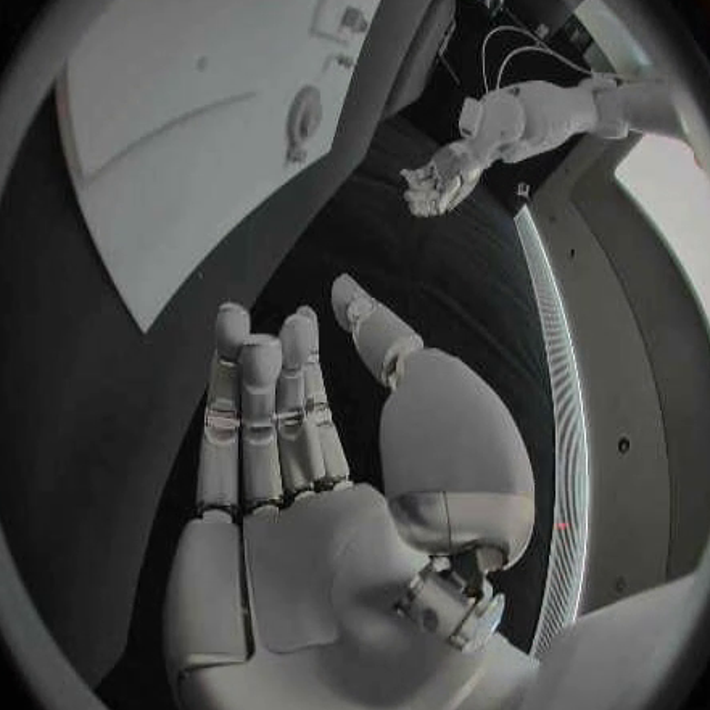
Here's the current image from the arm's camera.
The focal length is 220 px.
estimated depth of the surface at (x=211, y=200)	0.140 metres
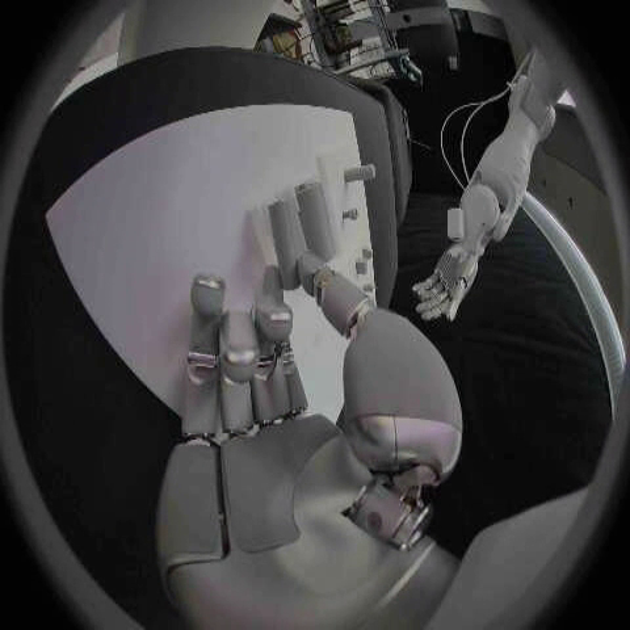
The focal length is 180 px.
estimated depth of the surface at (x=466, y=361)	0.707 metres
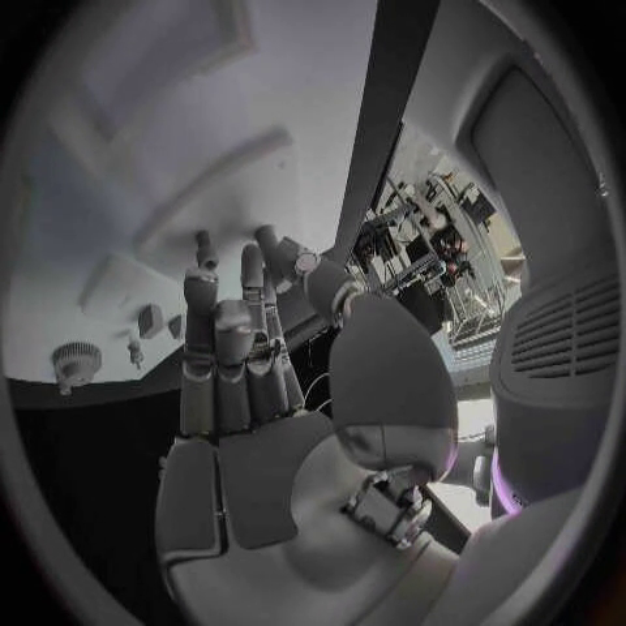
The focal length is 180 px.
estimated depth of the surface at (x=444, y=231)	1.898 metres
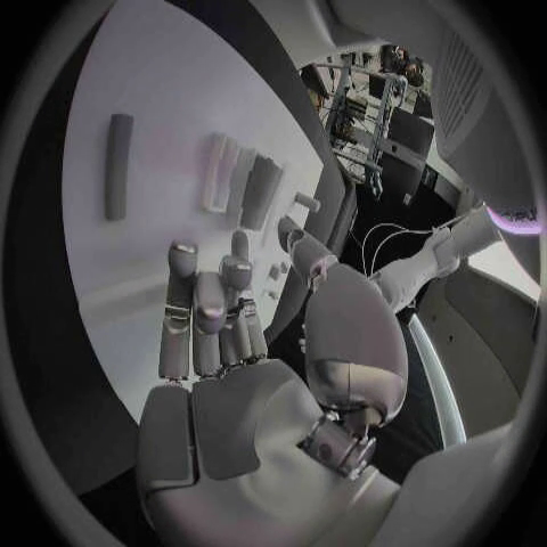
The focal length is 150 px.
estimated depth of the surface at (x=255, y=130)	0.133 metres
